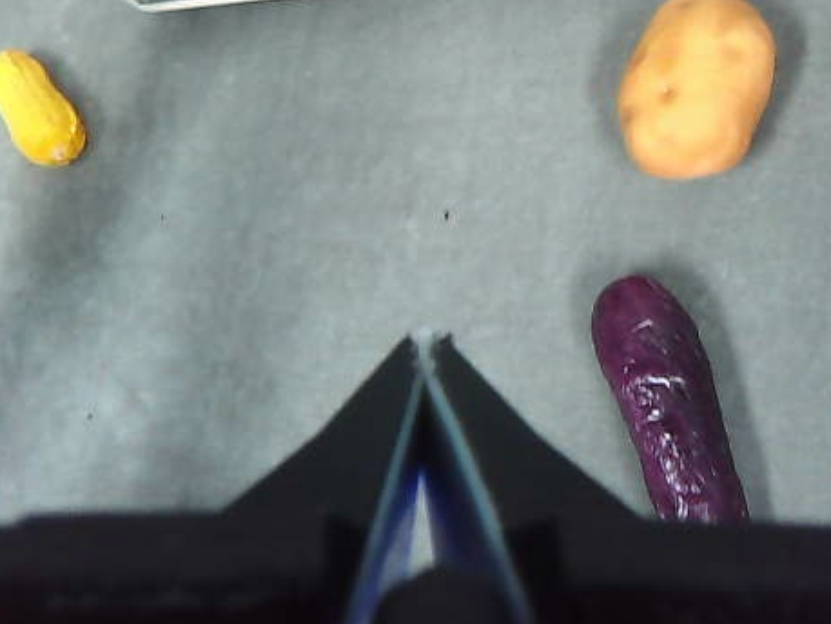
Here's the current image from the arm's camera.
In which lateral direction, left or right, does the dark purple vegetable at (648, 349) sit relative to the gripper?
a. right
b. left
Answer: a
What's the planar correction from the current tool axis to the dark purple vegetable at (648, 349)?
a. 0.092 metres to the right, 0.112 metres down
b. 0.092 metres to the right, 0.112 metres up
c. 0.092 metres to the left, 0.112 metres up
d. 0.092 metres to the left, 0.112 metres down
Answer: a
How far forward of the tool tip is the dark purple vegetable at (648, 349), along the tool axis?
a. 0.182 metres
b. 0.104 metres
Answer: a
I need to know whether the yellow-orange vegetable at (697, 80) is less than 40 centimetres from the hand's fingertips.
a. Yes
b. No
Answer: a
